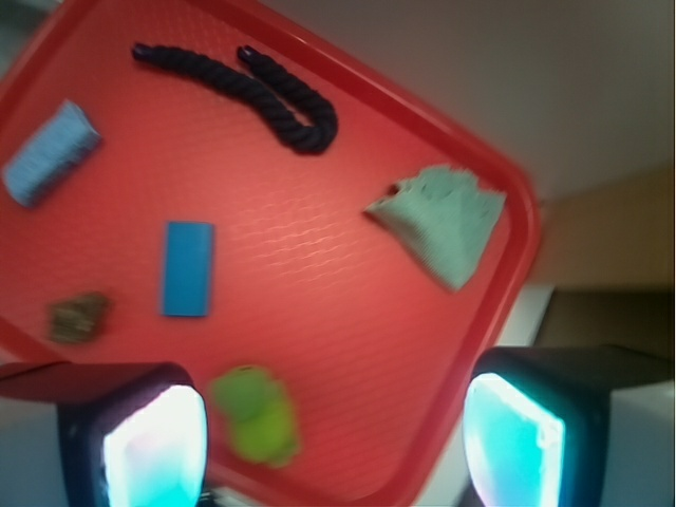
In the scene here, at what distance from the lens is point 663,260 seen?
168 millimetres

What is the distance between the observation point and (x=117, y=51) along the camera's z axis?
23.9 centimetres

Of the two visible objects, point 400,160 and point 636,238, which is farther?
point 400,160

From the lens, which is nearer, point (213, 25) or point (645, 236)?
point (645, 236)

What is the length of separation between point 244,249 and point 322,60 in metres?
0.149

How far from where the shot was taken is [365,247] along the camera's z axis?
0.258 meters

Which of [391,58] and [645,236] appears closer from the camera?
[645,236]

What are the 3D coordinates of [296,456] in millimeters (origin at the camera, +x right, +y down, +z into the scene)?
(-18, 141, 243)

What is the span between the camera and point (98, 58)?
0.236 meters

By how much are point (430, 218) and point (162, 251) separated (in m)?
0.189

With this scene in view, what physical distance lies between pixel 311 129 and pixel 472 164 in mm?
130

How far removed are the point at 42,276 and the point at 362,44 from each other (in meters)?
0.274

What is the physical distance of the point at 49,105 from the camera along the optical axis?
23.0 cm

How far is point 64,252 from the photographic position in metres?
0.227

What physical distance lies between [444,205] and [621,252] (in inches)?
4.60

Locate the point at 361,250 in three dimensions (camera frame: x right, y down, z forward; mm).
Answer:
(30, -6, 257)

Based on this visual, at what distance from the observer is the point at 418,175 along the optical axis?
265 millimetres

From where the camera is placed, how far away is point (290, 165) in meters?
0.253

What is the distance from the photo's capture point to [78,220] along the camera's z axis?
0.229 m

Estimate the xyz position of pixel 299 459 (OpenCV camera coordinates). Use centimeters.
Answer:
(-1.6, 14.3, 24.3)

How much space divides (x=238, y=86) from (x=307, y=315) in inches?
6.68
